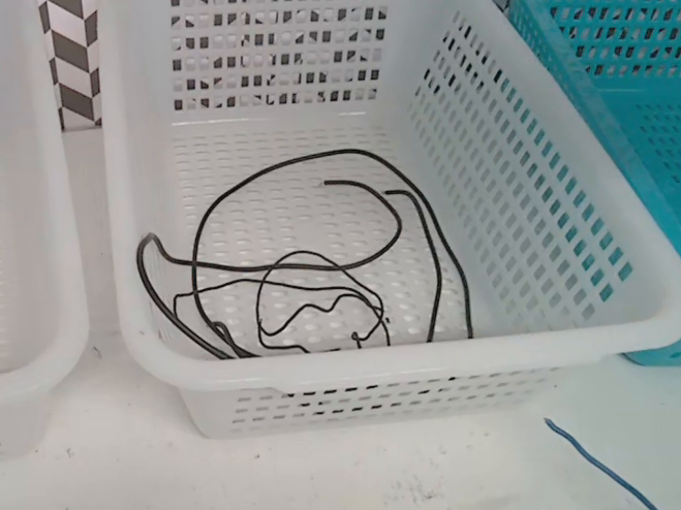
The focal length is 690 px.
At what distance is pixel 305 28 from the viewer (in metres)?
0.577

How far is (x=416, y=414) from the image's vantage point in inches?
15.84

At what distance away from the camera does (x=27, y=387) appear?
269 millimetres

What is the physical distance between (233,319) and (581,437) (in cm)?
21.0

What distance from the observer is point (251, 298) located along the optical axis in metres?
0.450

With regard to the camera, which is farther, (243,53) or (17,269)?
(243,53)

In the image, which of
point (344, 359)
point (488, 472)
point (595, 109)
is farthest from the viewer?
point (595, 109)

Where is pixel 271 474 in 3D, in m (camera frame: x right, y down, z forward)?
(-0.038, 0.112, 0.366)

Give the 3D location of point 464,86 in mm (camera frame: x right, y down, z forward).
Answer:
(77, -103, 521)

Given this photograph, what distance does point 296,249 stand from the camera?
1.593 feet

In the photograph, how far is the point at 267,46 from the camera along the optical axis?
57.2 centimetres

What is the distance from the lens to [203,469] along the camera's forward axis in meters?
0.359

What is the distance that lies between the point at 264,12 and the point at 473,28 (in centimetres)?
15.2

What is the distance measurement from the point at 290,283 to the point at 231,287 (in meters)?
0.040

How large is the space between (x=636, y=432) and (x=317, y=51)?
0.344 meters

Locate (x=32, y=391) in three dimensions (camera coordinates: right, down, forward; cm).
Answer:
(-13.0, 5.5, 27.1)

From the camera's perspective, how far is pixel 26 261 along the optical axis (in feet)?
1.360

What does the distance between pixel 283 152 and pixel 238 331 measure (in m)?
0.178

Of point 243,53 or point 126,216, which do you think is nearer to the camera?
point 126,216

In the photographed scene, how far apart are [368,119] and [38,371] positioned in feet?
1.274

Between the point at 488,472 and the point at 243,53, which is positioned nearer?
the point at 488,472

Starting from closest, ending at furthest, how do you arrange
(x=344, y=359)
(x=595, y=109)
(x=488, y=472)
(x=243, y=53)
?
(x=344, y=359) → (x=488, y=472) → (x=595, y=109) → (x=243, y=53)

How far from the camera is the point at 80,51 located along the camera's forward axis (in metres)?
0.533
